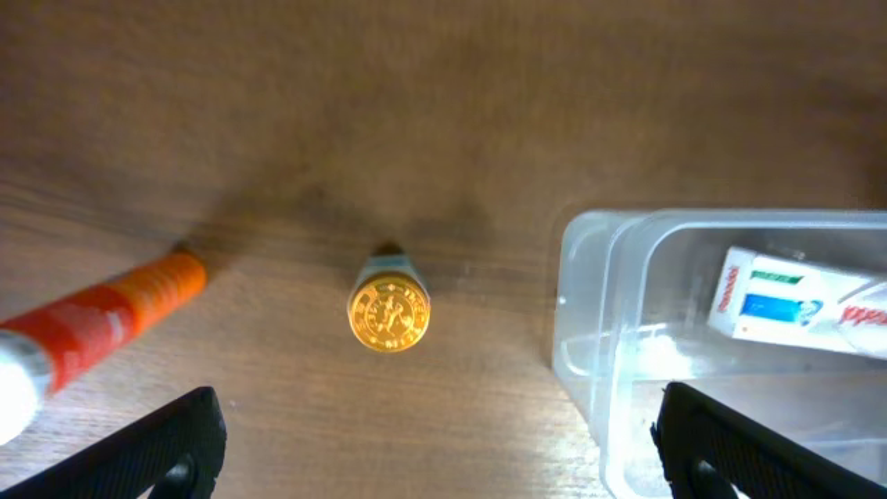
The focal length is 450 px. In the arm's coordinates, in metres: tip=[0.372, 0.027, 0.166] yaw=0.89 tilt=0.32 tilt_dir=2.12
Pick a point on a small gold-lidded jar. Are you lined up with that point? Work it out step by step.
Small gold-lidded jar: at (390, 302)
Where the gripper would land: (414, 279)
Error right in the picture ≈ -0.012 m
Error up in the picture ≈ -0.011 m
Picture right, in the arm's axes = (cos(yaw), sin(yaw)) = (cos(0.89), sin(0.89)) = (0.629, 0.777)
Picture up, in the arm's axes = (-sin(yaw), cos(yaw)) = (-0.777, 0.629)
Move = error right × picture right + error up × picture up = -0.012 × (0.629, 0.777) + (-0.011) × (-0.777, 0.629) = (0.001, -0.016) m
New position = tip + move = (0.372, 0.027) + (0.001, -0.016) = (0.373, 0.011) m
Distance to move = √(0.001² + (-0.016)²) = 0.016 m
Lined up (within 0.02 m)? 0.016 < 0.02, so yes
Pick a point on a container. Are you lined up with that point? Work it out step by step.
Container: at (642, 258)
Where the gripper would land: (414, 279)
Error right in the picture ≈ 0.084 m
Error up in the picture ≈ 0.019 m
Picture right, in the arm's axes = (cos(yaw), sin(yaw)) = (cos(0.89), sin(0.89)) = (0.629, 0.777)
Picture up, in the arm's axes = (-sin(yaw), cos(yaw)) = (-0.777, 0.629)
Move = error right × picture right + error up × picture up = 0.084 × (0.629, 0.777) + 0.019 × (-0.777, 0.629) = (0.038, 0.077) m
New position = tip + move = (0.372, 0.027) + (0.038, 0.077) = (0.410, 0.104) m
Distance to move = √(0.038² + 0.077²) = 0.086 m
Lined up (within 0.02 m)? 0.086 ≥ 0.02, so no
